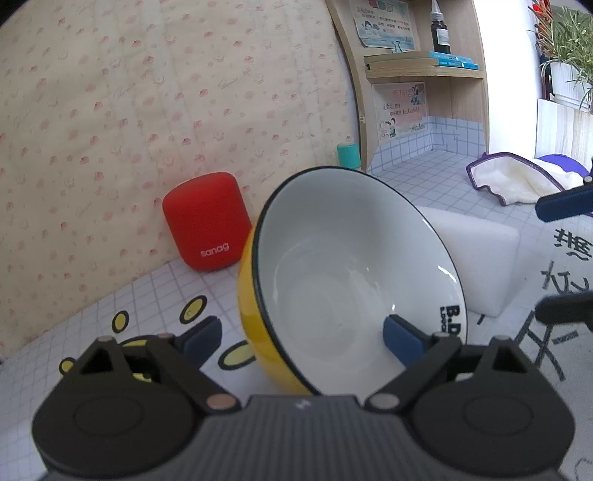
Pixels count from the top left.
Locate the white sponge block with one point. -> (478, 259)
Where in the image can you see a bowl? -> (334, 274)
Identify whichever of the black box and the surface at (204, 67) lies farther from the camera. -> I don't see a black box.
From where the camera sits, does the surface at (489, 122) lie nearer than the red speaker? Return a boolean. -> False
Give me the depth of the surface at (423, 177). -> 34.9 cm from the camera.
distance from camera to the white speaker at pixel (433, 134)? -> I'd need a view that shows the white speaker, and this one doesn't.
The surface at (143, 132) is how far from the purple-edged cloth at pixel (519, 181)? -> They're about 44.5 cm apart.
